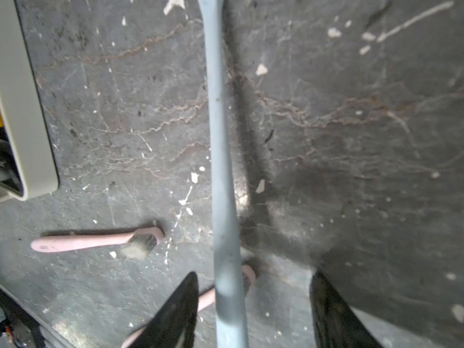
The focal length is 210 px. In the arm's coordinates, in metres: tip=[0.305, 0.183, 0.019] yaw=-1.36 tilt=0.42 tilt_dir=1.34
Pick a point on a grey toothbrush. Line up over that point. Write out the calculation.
Grey toothbrush: at (233, 311)
Spot straight below the gripper: (267, 265)
Offset right in the picture ≈ 0.000 m
Offset up in the picture ≈ 0.010 m (measured in the arm's xy plane; from this camera angle, the point appears below the landing spot)
Picture right, in the arm's axes = (cos(yaw), sin(yaw)) = (cos(-1.36), sin(-1.36)) = (0.209, -0.978)
Picture up, in the arm's axes = (-sin(yaw), cos(yaw)) = (0.978, 0.209)
Move = offset right · picture right + offset up · picture up = 0.000 · (0.209, -0.978) + 0.010 · (0.978, 0.209) = (0.010, 0.002) m
Target = tip + move = (0.305, 0.183) + (0.010, 0.002) = (0.315, 0.185) m
Distance to move = √(0.010² + 0.002²) = 0.010 m
Lined up already (within 0.02 m)? 0.010 < 0.02, so yes
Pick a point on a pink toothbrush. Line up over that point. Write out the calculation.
Pink toothbrush: at (140, 240)
Spot straight below the gripper: (267, 265)
Offset right in the picture ≈ -0.073 m
Offset up in the picture ≈ 0.001 m
Picture right, in the arm's axes = (cos(yaw), sin(yaw)) = (cos(-1.36), sin(-1.36)) = (0.209, -0.978)
Picture up, in the arm's axes = (-sin(yaw), cos(yaw)) = (0.978, 0.209)
Move = offset right · picture right + offset up · picture up = -0.073 · (0.209, -0.978) + 0.001 · (0.978, 0.209) = (-0.014, 0.072) m
Target = tip + move = (0.305, 0.183) + (-0.014, 0.072) = (0.291, 0.255) m
Distance to move = √((-0.014)² + 0.072²) = 0.073 m
Lined up already (within 0.02 m)? 0.073 ≥ 0.02, so no
